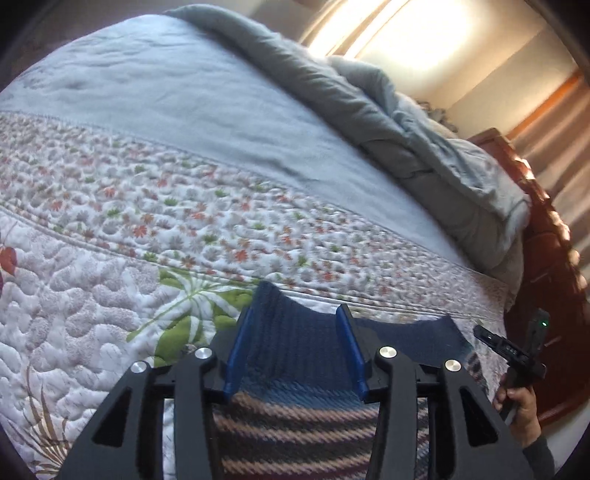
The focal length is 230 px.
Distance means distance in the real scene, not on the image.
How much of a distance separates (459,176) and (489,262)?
1.114 feet

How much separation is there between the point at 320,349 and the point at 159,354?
0.446 feet

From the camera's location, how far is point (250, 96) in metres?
0.407

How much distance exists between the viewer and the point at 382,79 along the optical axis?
0.579 m

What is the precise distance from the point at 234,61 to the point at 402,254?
67.4 cm

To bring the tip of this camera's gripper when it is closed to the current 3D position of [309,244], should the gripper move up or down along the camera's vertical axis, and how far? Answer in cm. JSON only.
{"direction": "up", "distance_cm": 4.3}

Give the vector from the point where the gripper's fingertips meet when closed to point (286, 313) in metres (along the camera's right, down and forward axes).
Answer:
(-0.007, 0.021, 0.068)

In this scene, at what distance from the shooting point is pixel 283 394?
150mm

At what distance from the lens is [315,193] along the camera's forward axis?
13.22 inches

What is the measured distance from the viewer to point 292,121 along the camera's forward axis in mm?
438

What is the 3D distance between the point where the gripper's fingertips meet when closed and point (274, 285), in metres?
0.083

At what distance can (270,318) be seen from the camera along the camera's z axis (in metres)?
0.186

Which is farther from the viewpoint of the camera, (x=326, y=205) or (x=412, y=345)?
(x=326, y=205)

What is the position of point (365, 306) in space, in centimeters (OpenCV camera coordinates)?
(8.8, 6.9, 26.7)

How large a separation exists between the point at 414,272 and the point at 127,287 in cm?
41.6

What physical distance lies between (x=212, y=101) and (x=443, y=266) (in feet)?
1.967

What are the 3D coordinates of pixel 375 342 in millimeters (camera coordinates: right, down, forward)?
(33, 37, 83)

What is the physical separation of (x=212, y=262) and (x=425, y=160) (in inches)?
23.57

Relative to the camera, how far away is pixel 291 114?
1.493 feet

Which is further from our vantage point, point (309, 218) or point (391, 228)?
point (391, 228)

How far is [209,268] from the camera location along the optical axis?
0.190 m

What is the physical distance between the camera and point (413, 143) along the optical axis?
1.656 ft

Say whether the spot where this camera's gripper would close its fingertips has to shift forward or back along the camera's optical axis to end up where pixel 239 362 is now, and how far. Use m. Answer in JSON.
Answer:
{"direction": "back", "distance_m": 0.051}

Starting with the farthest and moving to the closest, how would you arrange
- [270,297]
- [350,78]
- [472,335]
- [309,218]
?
[350,78] → [472,335] → [309,218] → [270,297]

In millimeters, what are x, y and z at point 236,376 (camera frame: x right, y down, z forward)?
(-21, 46, 73)

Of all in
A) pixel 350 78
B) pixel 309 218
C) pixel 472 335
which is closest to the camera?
pixel 309 218

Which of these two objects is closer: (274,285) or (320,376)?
(320,376)
